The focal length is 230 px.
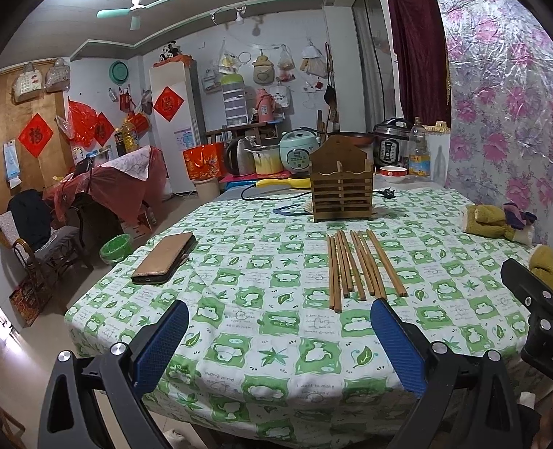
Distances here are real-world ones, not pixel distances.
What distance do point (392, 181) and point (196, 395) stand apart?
950 millimetres

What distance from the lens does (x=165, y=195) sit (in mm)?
2675

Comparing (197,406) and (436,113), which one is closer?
(197,406)

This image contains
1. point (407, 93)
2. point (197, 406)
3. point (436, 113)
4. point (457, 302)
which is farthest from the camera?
point (407, 93)

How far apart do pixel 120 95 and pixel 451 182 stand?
348.5 centimetres

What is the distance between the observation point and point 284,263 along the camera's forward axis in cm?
36.7

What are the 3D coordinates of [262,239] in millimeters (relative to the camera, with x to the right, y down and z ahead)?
(-29, 32, 469)

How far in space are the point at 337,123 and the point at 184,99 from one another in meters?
1.754

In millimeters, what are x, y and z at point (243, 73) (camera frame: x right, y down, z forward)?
(-397, -1800, 2211)

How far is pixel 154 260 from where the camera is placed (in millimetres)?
379

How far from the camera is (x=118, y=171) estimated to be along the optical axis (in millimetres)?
1337

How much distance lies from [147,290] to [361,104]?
254.1 centimetres

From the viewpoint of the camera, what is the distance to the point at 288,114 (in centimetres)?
242.6

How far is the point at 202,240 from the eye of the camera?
1.628 feet

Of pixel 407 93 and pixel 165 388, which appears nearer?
pixel 165 388

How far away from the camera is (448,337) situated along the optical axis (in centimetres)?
16.7

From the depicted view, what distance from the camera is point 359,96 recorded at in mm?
2049
